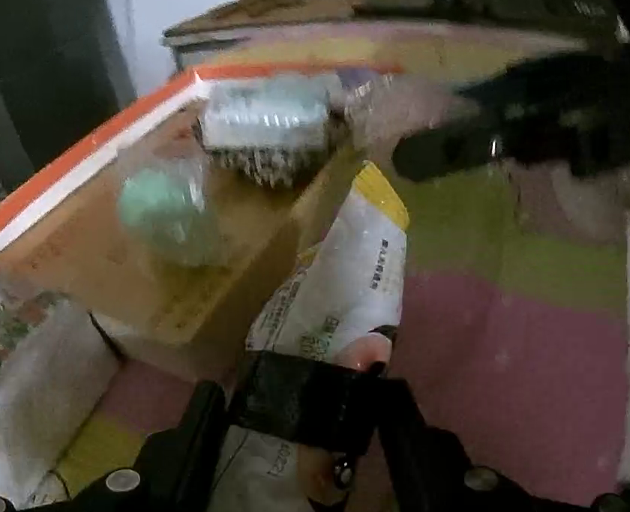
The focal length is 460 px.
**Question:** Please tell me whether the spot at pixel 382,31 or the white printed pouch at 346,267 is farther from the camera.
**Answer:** the spot at pixel 382,31

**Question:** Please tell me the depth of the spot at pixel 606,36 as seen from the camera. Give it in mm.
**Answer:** about 723 millimeters

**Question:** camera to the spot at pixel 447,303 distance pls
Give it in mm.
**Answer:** about 198 millimeters

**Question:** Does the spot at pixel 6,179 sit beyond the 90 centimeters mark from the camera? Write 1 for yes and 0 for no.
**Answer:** 1

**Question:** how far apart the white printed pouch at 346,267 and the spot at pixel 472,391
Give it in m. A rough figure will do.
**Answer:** about 0.09 meters

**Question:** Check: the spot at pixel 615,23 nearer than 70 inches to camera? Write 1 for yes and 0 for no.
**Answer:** 1

